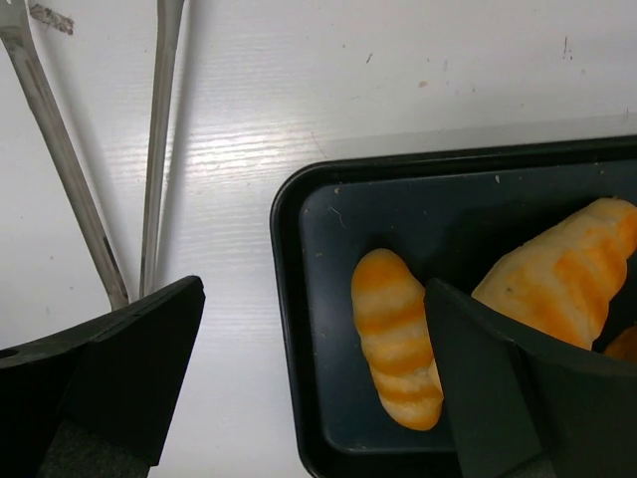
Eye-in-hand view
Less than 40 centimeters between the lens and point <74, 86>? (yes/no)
yes
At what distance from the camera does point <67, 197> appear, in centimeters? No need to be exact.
28 centimeters
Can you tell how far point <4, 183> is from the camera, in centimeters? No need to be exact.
28 centimeters
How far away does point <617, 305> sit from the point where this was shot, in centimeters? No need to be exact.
26 centimeters
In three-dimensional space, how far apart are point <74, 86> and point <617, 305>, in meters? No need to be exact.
0.40 meters
